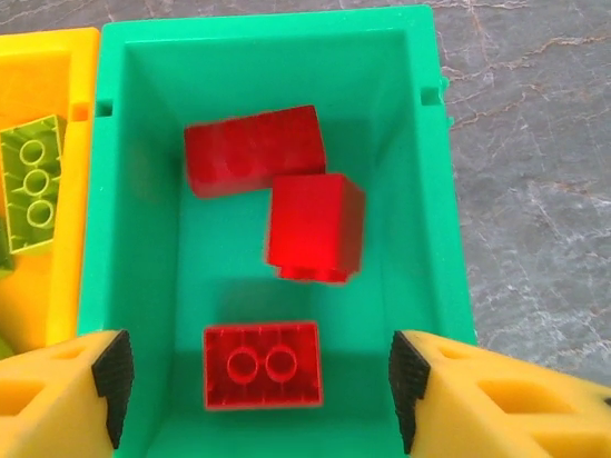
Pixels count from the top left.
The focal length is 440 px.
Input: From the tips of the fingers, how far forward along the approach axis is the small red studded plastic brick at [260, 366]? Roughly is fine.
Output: Approximately 60 mm
